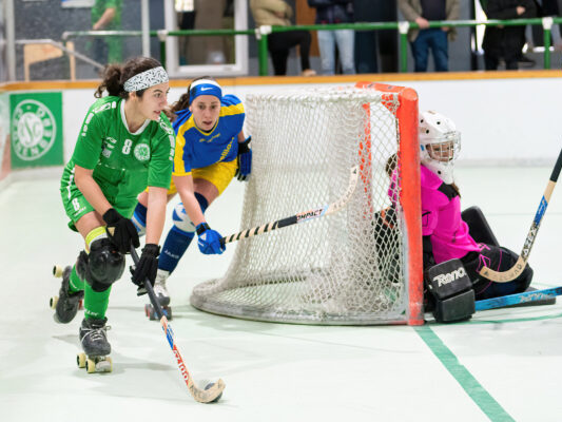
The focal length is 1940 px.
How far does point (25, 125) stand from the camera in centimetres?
1792

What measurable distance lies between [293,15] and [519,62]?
3.38 m

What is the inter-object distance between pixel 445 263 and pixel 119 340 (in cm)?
143

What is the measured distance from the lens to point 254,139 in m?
9.48

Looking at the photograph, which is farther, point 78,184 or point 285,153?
point 285,153

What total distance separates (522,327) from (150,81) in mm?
2128

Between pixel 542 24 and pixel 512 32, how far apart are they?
38 cm

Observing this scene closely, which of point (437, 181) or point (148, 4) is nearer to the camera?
point (437, 181)

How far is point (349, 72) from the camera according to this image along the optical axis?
64.9 ft

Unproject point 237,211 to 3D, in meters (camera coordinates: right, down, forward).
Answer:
(-0.33, 0.00, 14.81)

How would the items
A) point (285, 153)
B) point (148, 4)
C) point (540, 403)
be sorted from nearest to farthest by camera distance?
point (540, 403) → point (285, 153) → point (148, 4)

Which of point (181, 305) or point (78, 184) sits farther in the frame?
point (181, 305)

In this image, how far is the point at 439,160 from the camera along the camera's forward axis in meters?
8.46

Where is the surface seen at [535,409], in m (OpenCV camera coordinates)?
(0.81, 0.63, 6.18)

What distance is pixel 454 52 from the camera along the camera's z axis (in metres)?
23.1

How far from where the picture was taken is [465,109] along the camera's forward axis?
751 inches

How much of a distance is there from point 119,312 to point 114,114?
2.03 meters

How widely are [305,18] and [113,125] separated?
613 inches

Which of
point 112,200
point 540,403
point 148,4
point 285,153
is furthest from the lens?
point 148,4

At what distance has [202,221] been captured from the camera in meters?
8.49

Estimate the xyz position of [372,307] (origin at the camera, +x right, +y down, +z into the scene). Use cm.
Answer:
(40, 42, 845)

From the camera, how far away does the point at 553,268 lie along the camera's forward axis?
10.4m

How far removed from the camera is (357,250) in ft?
27.8
